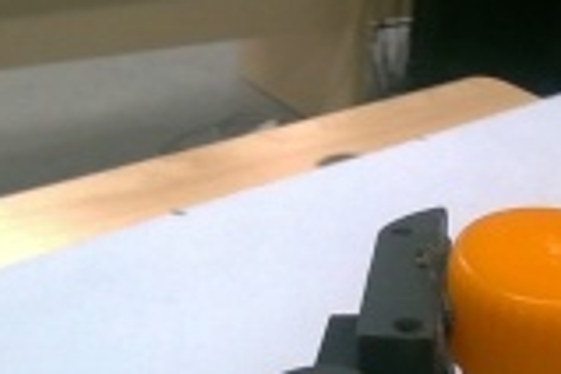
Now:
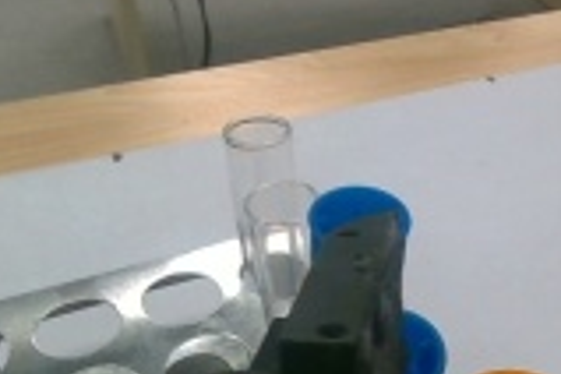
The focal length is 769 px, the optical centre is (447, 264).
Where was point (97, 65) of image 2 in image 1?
out of view
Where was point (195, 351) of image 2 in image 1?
out of view
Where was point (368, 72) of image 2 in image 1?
[57, 215]
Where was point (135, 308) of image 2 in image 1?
out of view
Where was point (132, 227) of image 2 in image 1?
out of view
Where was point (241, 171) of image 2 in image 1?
out of view
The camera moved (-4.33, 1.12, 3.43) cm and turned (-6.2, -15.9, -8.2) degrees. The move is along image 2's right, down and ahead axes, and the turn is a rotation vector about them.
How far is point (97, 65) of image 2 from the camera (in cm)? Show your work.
Same point in image 1: out of view, so can't triangulate
Estimated depth ≈ 179.2 cm
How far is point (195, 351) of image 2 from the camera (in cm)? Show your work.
Same point in image 1: out of view, so can't triangulate
Estimated depth ≈ 17.1 cm
